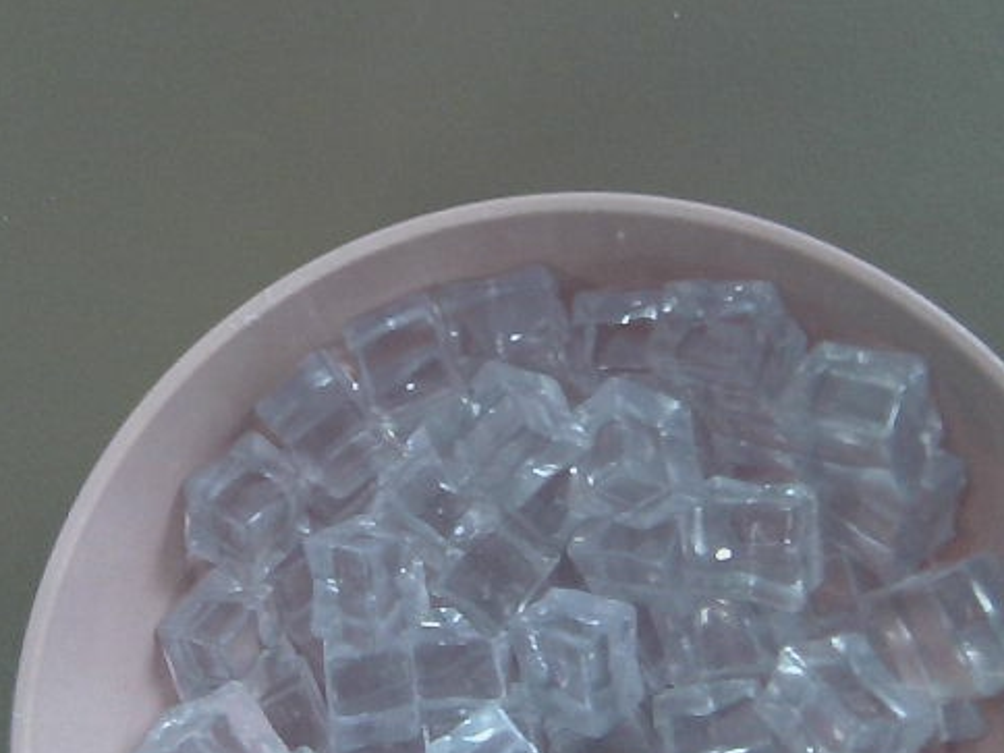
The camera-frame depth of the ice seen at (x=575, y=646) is 8 inches.
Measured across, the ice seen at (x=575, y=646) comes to 1 inch.
